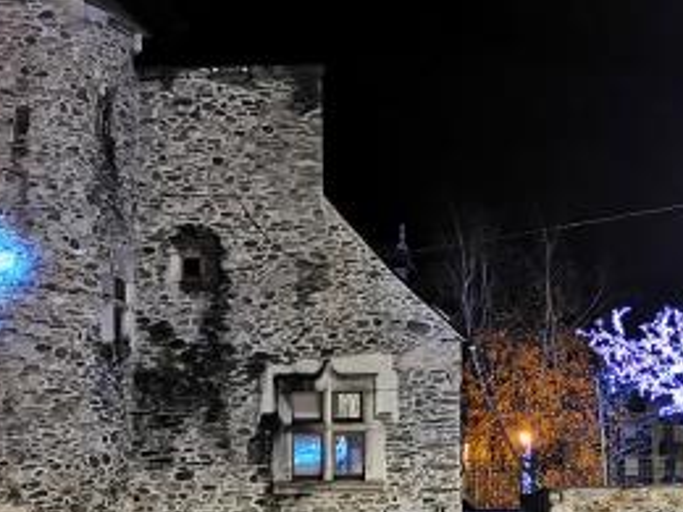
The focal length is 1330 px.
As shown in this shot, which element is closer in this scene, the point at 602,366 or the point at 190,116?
the point at 190,116

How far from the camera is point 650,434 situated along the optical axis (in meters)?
54.4

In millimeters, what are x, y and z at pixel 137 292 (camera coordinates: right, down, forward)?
(-3431, 633, 22619)

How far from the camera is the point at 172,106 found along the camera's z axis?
913 inches

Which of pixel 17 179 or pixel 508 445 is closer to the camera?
pixel 17 179

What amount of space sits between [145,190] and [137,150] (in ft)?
2.23

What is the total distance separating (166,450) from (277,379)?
7.08 ft

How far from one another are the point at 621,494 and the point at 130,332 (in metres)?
9.18

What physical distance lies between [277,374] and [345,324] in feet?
4.63

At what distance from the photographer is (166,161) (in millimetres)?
23041

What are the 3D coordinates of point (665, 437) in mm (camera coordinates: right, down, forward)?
(15128, 8455, 61422)

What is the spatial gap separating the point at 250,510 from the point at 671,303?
3796 cm

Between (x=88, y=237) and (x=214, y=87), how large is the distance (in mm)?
3793

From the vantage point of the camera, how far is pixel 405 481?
71.1 feet

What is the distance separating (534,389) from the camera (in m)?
41.9

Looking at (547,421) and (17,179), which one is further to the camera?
(547,421)

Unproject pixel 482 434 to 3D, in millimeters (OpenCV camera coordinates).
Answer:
(4547, 5783, 42764)

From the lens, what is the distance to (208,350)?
882 inches

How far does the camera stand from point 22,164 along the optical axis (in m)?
20.7

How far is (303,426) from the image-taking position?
22.1 meters

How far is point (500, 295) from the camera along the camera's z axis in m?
47.0
